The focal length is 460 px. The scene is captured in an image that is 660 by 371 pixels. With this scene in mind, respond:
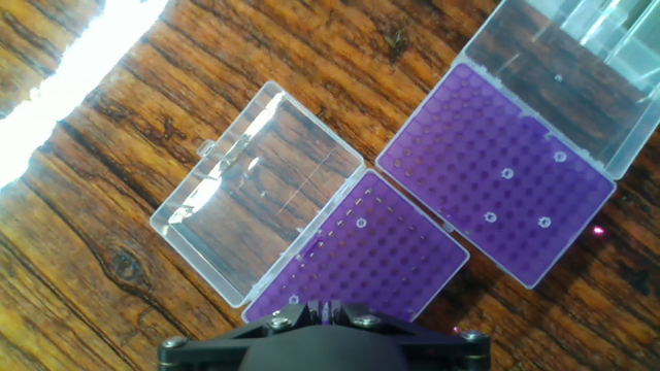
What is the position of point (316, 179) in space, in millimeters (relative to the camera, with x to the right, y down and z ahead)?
(-12, -1, 328)

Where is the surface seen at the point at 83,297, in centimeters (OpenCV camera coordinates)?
(-17.9, 8.3, 33.6)

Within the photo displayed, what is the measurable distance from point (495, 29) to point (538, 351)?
0.743 feet

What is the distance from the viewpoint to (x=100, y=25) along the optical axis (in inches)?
13.11

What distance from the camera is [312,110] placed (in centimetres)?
32.9

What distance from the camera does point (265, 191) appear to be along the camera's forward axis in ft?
1.078

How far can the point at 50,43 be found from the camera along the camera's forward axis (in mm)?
334

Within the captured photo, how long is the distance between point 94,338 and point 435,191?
0.263 meters

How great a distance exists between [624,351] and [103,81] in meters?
0.412

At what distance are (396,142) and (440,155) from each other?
28 mm

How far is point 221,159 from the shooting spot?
326 mm

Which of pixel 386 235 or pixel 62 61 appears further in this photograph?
pixel 62 61

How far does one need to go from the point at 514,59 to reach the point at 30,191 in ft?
1.164

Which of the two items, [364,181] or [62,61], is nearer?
[364,181]

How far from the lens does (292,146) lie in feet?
1.076

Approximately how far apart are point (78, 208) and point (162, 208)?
0.067 meters

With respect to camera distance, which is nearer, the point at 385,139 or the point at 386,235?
the point at 386,235

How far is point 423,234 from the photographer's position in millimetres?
284

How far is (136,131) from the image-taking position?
0.333 meters

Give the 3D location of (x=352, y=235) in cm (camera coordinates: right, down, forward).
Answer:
(1.2, 3.3, 28.6)

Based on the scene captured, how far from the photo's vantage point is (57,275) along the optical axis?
33.6cm
